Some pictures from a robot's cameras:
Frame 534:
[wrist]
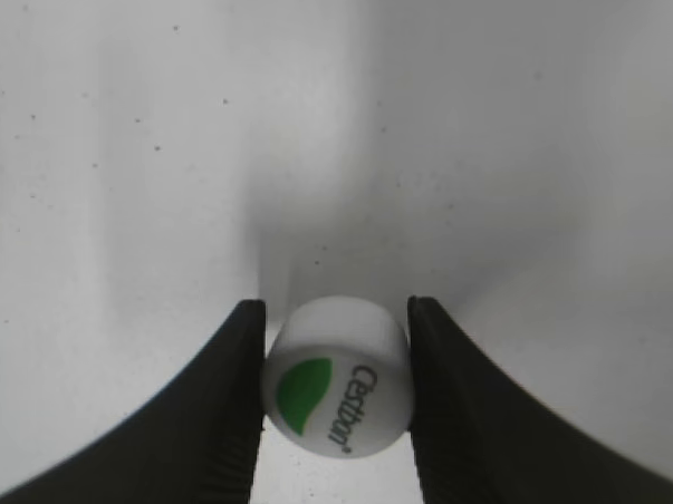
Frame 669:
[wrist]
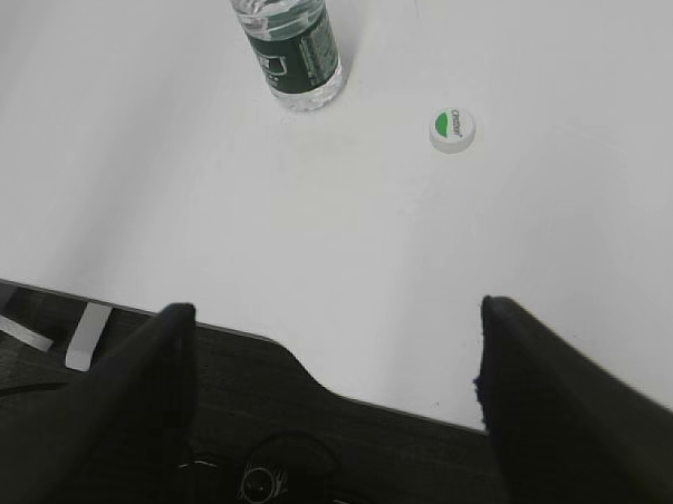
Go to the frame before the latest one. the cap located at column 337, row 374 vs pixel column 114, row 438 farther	cap located at column 337, row 374
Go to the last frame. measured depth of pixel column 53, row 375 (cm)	117
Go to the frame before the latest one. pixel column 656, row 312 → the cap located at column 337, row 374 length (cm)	7
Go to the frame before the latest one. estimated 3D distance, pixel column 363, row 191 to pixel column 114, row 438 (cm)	7
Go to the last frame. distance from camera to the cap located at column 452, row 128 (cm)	38
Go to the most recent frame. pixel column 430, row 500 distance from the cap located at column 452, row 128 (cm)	79
